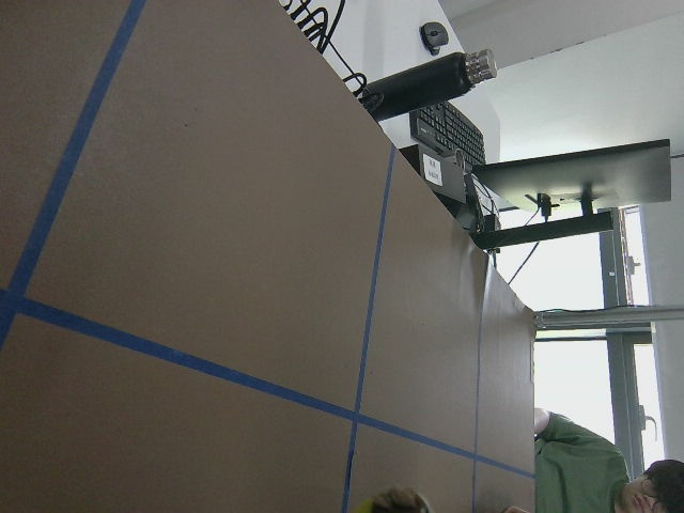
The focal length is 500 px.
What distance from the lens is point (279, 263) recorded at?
50.3 centimetres

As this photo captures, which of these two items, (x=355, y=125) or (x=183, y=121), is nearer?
(x=183, y=121)

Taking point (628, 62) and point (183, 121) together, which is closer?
point (183, 121)

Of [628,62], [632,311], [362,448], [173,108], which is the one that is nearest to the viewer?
[173,108]

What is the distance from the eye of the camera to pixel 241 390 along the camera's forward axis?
0.44 m

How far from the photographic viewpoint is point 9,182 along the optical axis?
0.999ft

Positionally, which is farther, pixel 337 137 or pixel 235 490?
pixel 337 137

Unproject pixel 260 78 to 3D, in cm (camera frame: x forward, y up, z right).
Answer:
(50.9, 18.5, -8.4)

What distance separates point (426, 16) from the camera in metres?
1.21

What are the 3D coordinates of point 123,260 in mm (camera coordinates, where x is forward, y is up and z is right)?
(362, -1, -159)

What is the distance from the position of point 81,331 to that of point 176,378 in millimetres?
86

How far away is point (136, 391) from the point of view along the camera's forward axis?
36.0 cm

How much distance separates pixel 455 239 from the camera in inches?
35.84

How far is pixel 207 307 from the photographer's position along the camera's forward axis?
422 millimetres

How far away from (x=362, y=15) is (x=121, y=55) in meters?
0.66

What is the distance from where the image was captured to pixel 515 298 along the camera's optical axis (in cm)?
118.9

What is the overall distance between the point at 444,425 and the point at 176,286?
544 mm

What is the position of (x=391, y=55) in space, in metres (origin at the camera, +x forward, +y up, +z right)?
(1.015, 0.417, 0.102)

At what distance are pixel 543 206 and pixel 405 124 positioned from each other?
1.266 feet

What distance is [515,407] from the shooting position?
3.598ft

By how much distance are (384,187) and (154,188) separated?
38.0cm

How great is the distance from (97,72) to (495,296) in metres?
0.90

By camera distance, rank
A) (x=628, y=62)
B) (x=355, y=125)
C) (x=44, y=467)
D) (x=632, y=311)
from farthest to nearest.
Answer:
1. (x=628, y=62)
2. (x=632, y=311)
3. (x=355, y=125)
4. (x=44, y=467)
